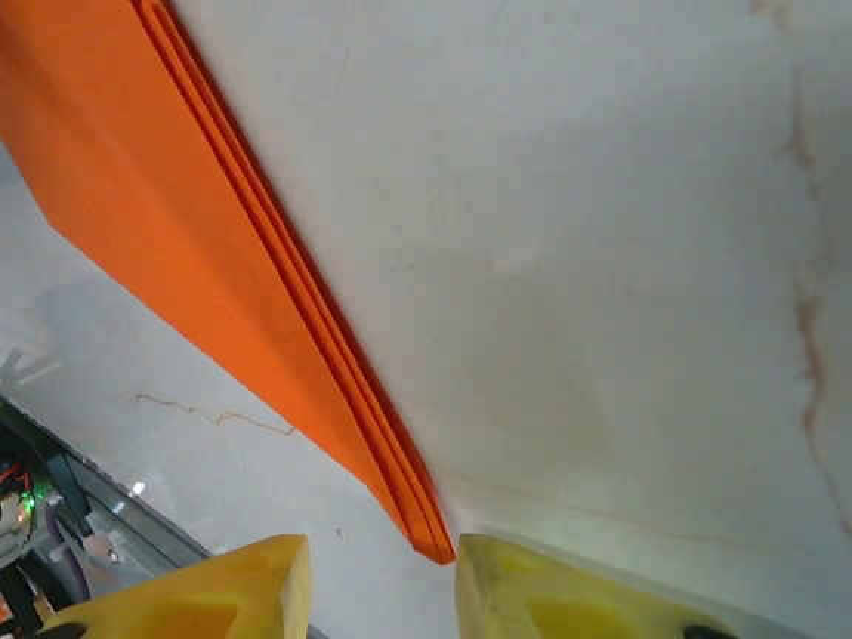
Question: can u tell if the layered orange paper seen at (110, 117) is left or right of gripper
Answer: left

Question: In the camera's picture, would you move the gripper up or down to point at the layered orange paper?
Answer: up

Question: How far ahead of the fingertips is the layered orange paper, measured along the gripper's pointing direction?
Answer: 48 millimeters

